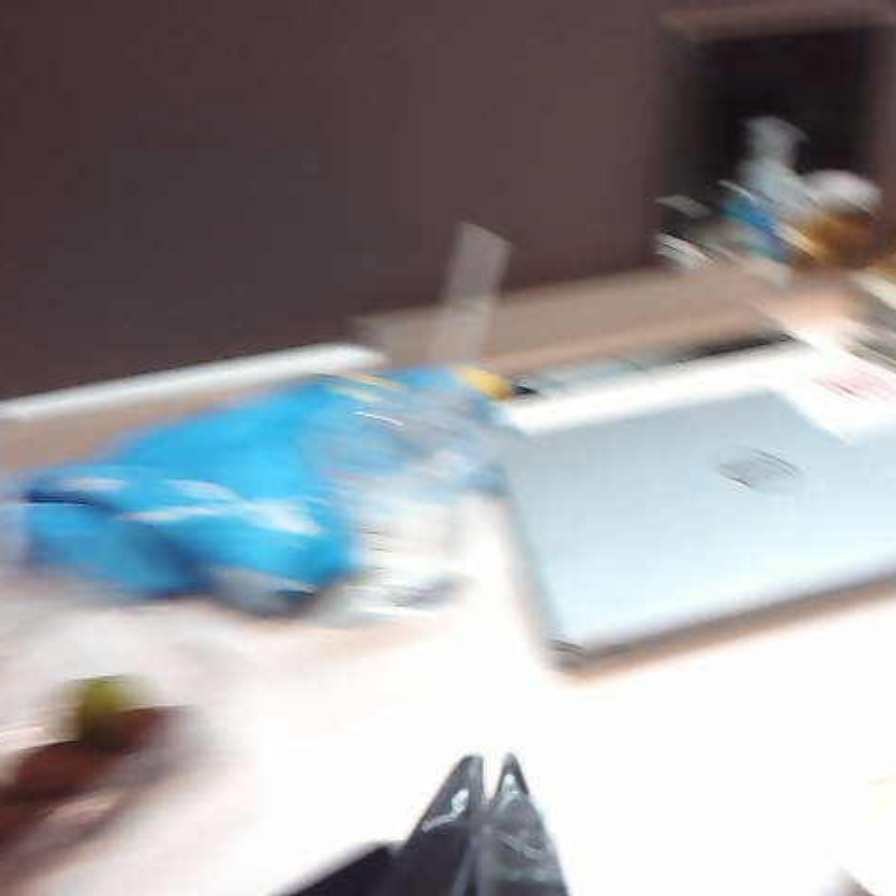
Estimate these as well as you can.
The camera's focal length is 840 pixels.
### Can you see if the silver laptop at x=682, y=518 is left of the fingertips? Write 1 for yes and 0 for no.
0

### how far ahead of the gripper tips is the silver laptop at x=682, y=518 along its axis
Roughly 367 millimetres ahead of the tips.

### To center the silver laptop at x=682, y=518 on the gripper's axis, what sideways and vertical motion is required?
It's 73 millimetres right and 207 millimetres down in the gripper's frame.

